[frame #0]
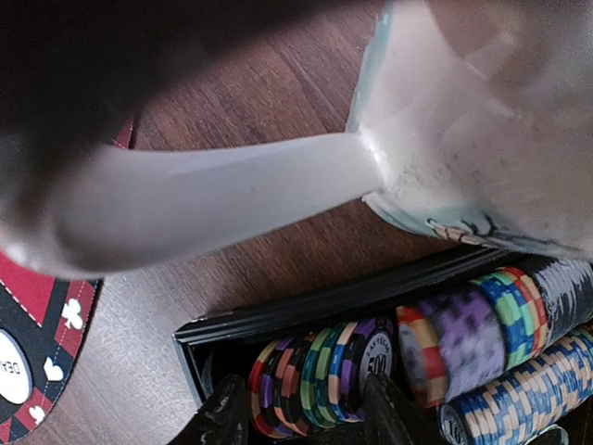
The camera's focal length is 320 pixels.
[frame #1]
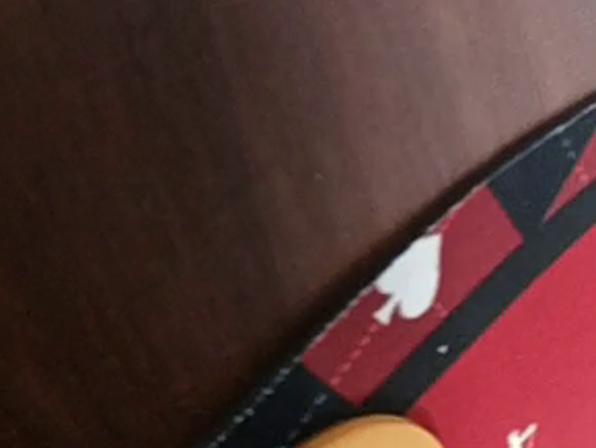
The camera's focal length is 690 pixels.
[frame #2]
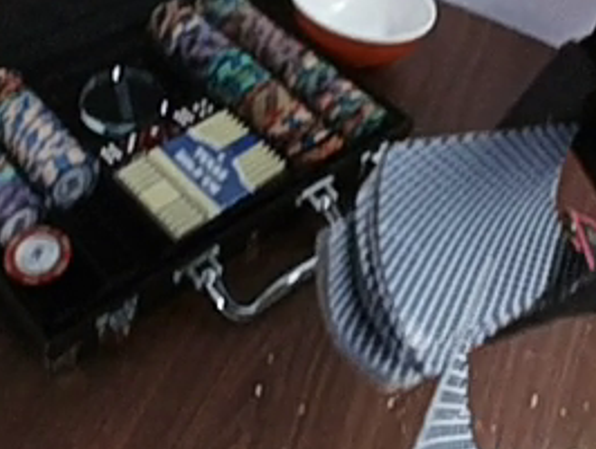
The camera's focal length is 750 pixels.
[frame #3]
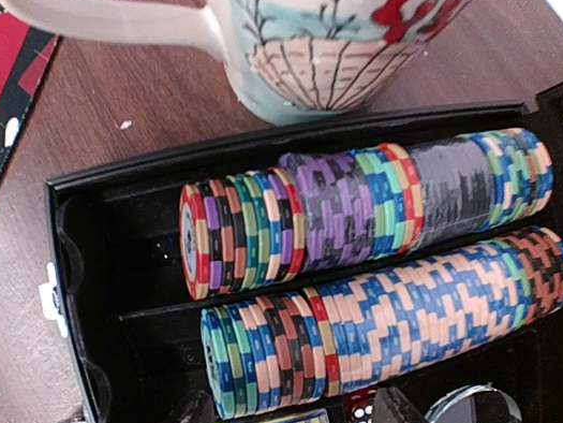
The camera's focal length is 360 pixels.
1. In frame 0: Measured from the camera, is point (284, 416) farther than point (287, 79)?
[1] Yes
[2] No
[2] No
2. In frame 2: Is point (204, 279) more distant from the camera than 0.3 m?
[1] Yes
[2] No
[1] Yes
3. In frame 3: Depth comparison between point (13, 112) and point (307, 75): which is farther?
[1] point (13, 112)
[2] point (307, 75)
[1] point (13, 112)
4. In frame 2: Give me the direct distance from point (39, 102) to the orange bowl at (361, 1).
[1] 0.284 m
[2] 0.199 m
[1] 0.284 m
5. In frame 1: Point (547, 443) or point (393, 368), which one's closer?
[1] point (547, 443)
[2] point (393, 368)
[2] point (393, 368)
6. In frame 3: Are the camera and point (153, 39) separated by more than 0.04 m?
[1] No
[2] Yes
[2] Yes
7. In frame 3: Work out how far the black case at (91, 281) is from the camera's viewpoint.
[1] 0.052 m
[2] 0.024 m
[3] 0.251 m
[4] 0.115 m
[4] 0.115 m
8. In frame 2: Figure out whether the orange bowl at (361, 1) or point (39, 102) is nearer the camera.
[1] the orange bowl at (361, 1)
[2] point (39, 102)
[2] point (39, 102)
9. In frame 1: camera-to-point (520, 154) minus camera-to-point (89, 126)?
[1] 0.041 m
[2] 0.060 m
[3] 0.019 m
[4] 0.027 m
[1] 0.041 m
